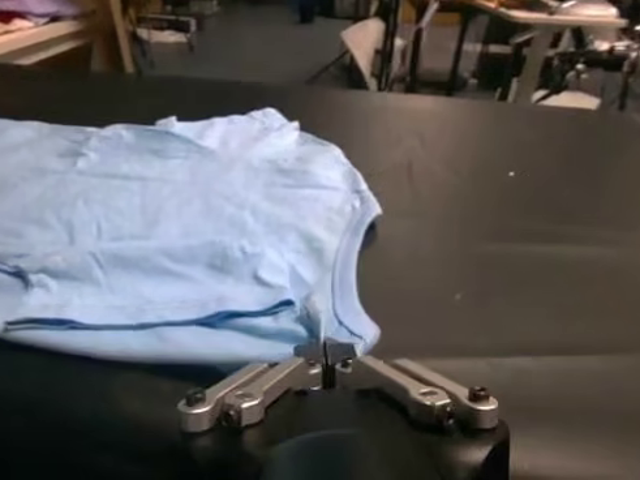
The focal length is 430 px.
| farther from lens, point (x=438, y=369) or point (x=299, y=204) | point (x=299, y=204) |
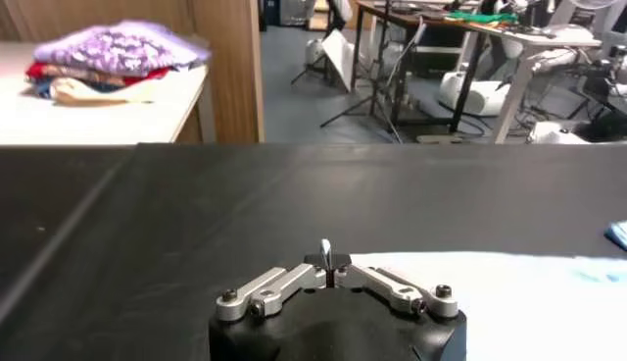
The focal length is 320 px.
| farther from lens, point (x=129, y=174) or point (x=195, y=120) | point (x=195, y=120) |
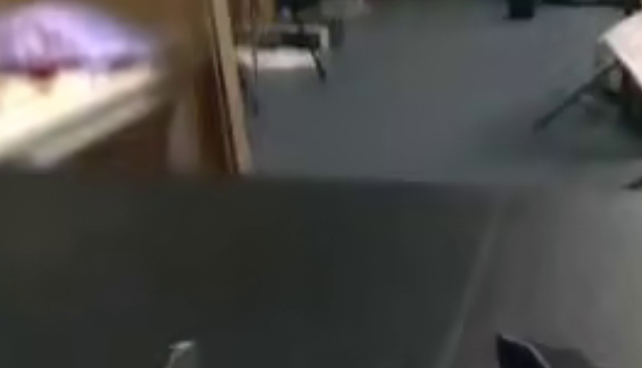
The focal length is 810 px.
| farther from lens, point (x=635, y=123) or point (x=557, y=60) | point (x=557, y=60) |
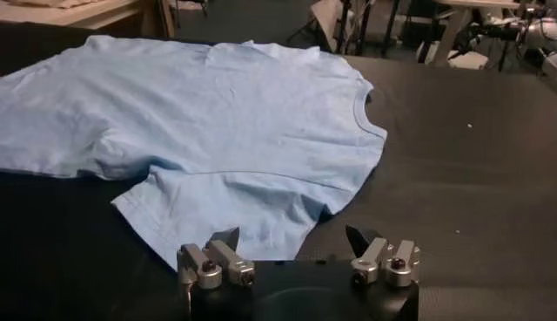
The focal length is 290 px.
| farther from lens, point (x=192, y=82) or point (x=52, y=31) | point (x=52, y=31) |
